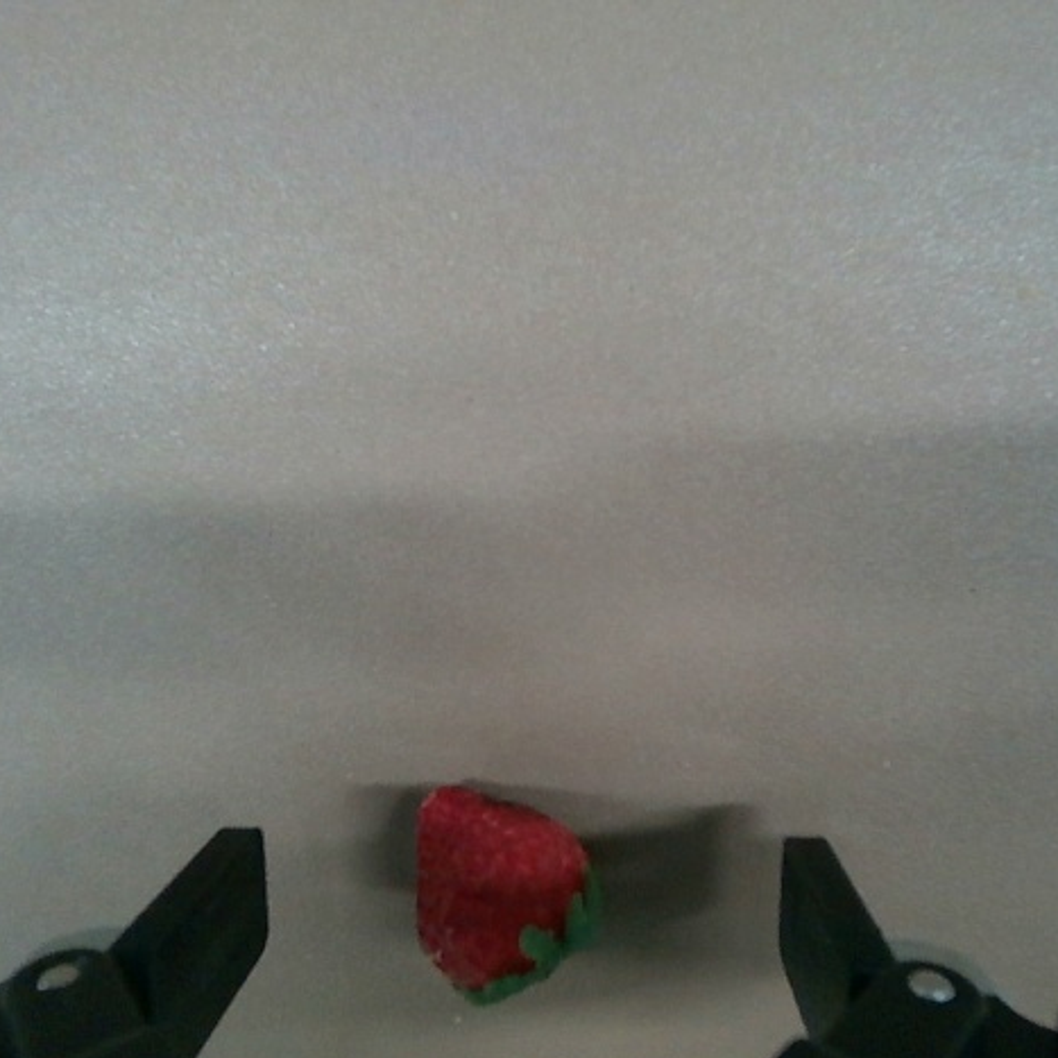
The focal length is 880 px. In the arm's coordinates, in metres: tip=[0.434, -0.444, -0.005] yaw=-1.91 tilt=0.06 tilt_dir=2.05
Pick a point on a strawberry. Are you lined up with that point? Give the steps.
Strawberry: at (506, 877)
Spot straight below the gripper: (525, 885)
Error right in the picture ~ 0.000 m
Error up in the picture ~ 0.010 m
Picture right, in the arm's axes = (cos(yaw), sin(yaw)) = (cos(-1.91), sin(-1.91)) = (-0.333, -0.943)
Picture up, in the arm's axes = (-sin(yaw), cos(yaw)) = (0.943, -0.333)
Move = error right * picture right + error up * picture up = 0.000 * (-0.333, -0.943) + 0.010 * (0.943, -0.333) = (0.009, -0.003) m
Target = tip + move = (0.434, -0.444) + (0.009, -0.003) = (0.443, -0.447) m
Distance to move = sqrt(0.009**2 + (-0.003)**2) = 0.009 m
Lined up (within 0.02 m)? 0.009 < 0.02, so yes
